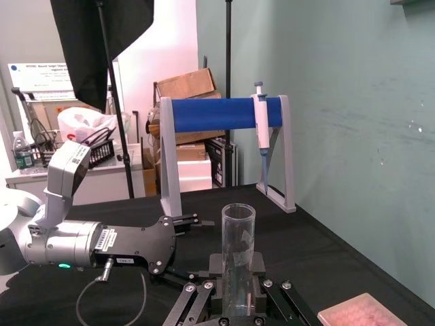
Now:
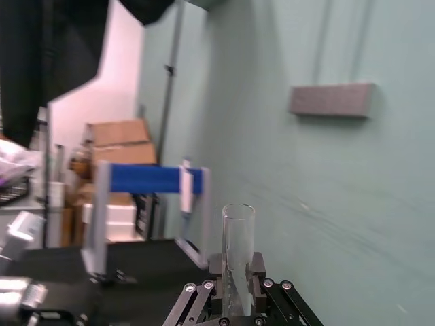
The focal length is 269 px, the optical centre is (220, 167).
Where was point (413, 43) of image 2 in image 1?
out of view
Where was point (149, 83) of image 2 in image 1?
[208, 30]
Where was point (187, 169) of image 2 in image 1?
[260, 96]
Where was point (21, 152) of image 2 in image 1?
[101, 117]
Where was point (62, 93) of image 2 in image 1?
[122, 47]
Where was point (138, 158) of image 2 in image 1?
hidden
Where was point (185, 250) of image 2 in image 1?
[267, 194]
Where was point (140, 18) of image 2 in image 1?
out of view
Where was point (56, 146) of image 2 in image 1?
[131, 112]
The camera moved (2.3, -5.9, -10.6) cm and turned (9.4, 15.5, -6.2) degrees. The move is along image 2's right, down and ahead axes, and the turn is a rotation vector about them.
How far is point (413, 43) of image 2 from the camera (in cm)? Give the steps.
In image 1: out of view, so can't triangulate
Estimated depth: about 62.9 cm
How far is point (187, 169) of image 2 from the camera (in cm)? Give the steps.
In image 1: (260, 96)
Lens distortion: small
With the camera's turn undone = (260, 96) rotated by (-9.4, -15.5, 6.2) degrees = (192, 143)
Shift in y = 143 - 169 = -26 px
Pixels from centre = 143 - 167 = -24 px
Depth = (focal length * move down - pixels from centre * move ahead) / shift = (269 * (-5.9) - (-24) * (-10.6)) / (-26) = (-1587.1 - 254.4) / (-26) = -1841.5 / (-26) = 70.8 cm
